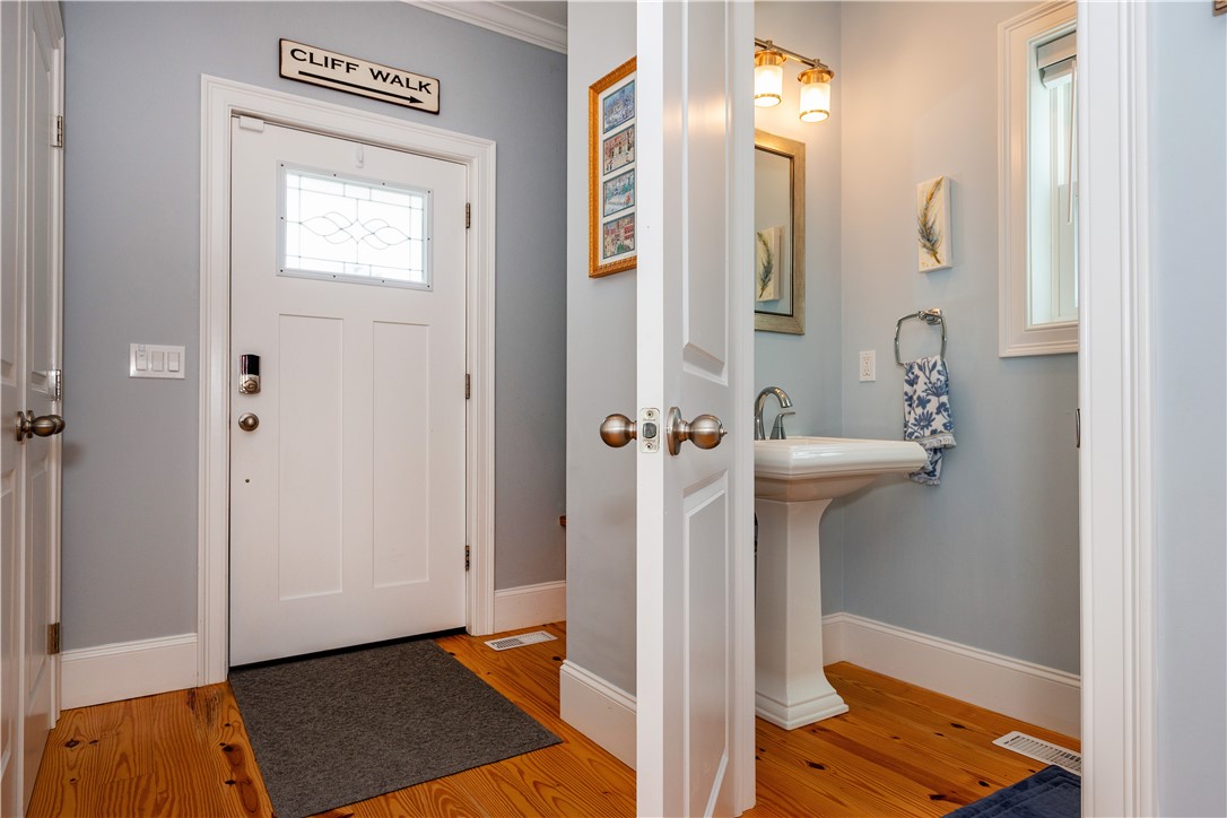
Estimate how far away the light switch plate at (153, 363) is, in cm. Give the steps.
Edge pixels: (129, 360), (185, 362)
Real size: about 19.3 cm
Apparent size = sqrt((185 - 129)^2 + (362 - 360)^2) = 56 px
Focal length: about 680 px
Depth = focal length * real size / apparent size = 680 * 19.3 / 56 = 234.4 cm
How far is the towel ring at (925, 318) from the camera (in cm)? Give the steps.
Edge pixels: (904, 315), (904, 365)
Real size: about 17.6 cm
Apparent size = 365 - 315 = 50 px
Depth = focal length * real size / apparent size = 680 * 17.6 / 50 = 239.4 cm
